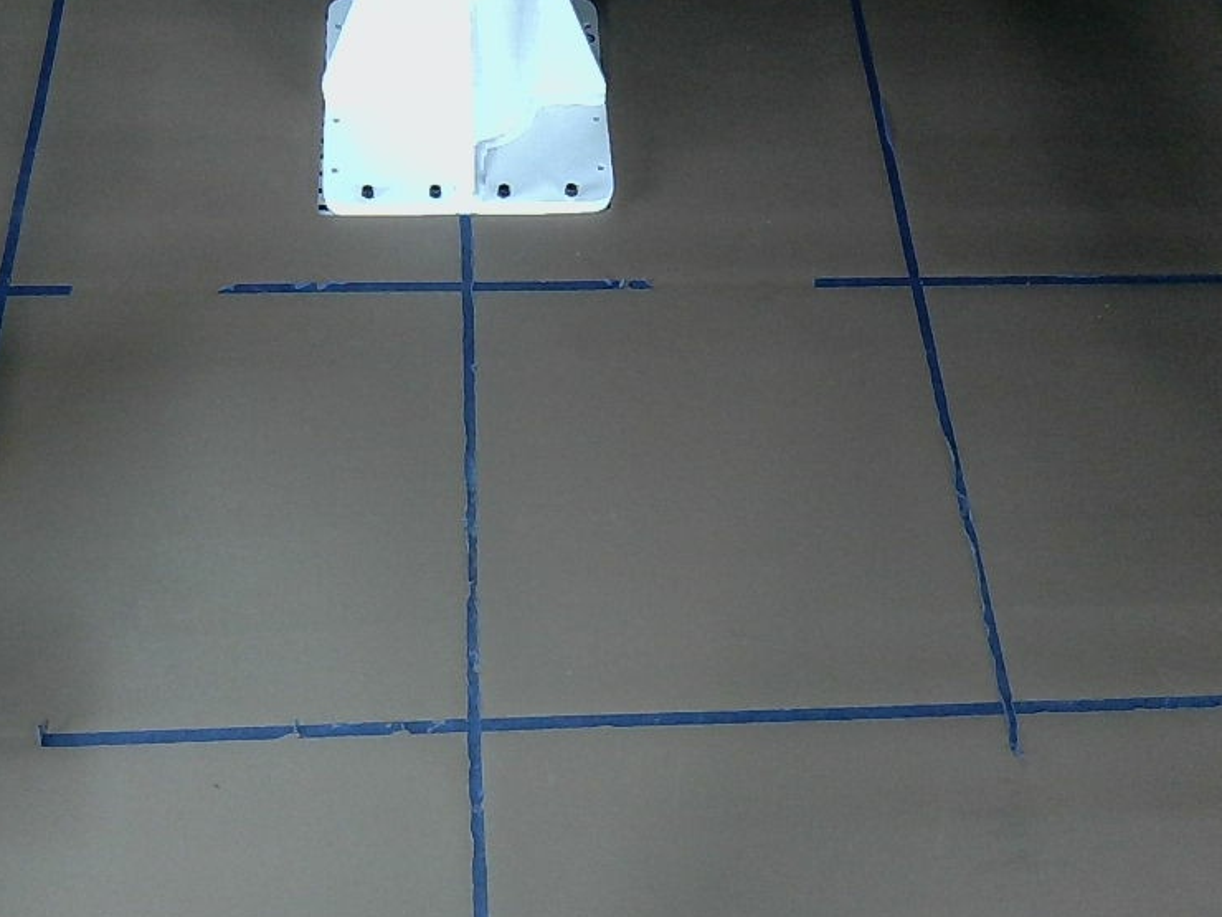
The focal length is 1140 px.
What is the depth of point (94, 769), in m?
0.809
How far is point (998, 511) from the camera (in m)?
0.926
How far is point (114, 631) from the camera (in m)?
0.852
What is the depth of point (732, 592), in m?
0.888
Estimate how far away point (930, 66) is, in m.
1.132
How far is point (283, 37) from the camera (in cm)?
111.4
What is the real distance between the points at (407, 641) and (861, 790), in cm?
35.1
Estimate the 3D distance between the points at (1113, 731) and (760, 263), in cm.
49.0
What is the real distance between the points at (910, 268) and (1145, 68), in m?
0.372
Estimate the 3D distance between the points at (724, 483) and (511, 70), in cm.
40.8
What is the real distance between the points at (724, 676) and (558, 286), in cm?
38.4
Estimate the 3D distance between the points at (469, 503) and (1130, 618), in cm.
52.5
